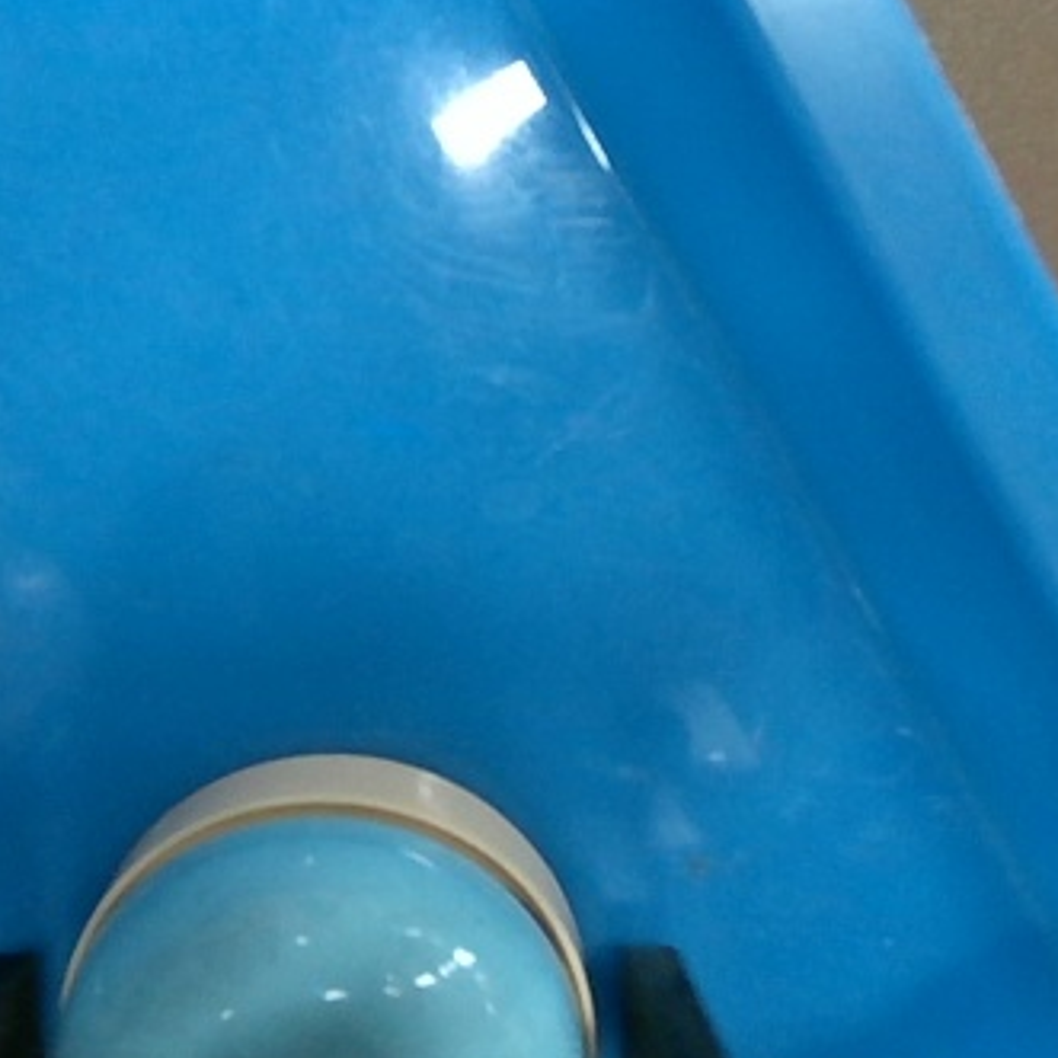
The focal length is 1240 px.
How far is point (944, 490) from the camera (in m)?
0.124
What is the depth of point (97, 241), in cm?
14.5
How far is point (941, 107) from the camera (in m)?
0.113
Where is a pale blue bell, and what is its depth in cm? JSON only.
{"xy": [321, 1050], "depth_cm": 12.2}
